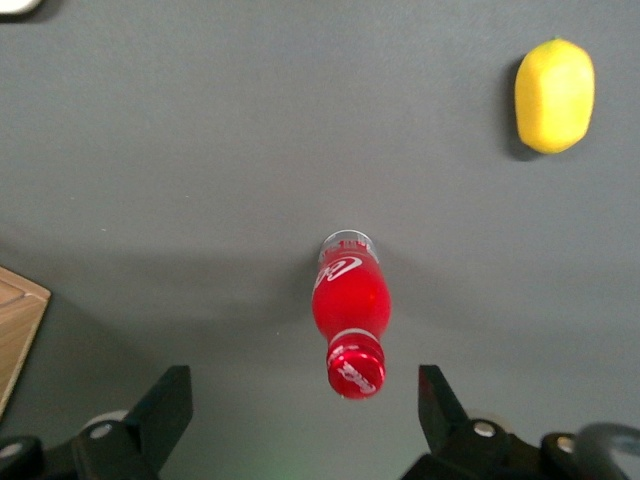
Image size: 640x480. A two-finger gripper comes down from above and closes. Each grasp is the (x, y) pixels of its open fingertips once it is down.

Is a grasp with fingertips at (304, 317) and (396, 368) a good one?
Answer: Yes

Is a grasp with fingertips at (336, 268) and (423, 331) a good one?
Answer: No

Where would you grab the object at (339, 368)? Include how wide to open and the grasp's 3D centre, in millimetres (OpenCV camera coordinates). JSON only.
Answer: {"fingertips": [[307, 346], [398, 336]], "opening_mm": 48, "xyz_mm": [15, 53, 203]}

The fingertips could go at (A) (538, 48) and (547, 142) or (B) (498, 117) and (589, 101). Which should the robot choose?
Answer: B

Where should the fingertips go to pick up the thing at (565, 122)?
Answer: [[560, 157], [569, 39]]

